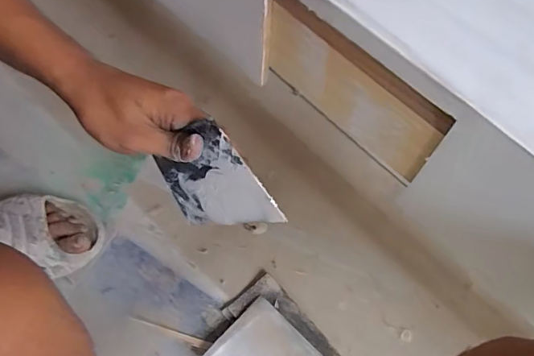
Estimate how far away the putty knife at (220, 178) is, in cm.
40.5
